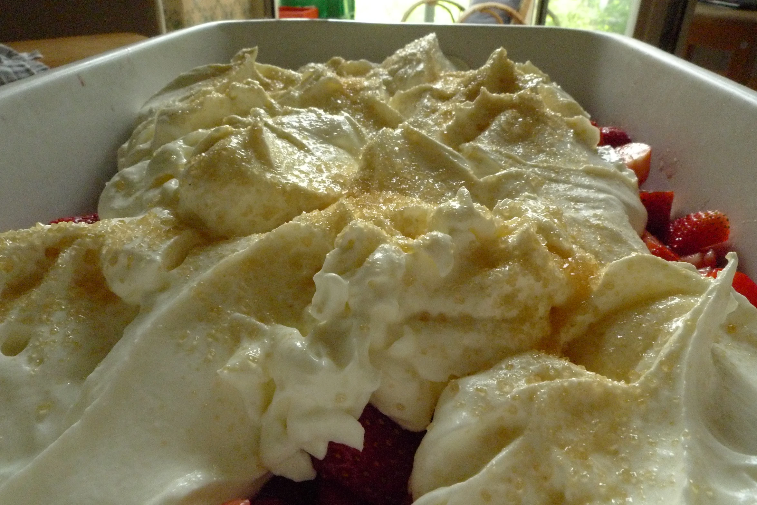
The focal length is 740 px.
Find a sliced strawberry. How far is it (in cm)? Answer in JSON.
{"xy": [697, 232], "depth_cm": 29.4}
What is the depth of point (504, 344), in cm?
21.3
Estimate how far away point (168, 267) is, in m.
0.231
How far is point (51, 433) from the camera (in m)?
0.206
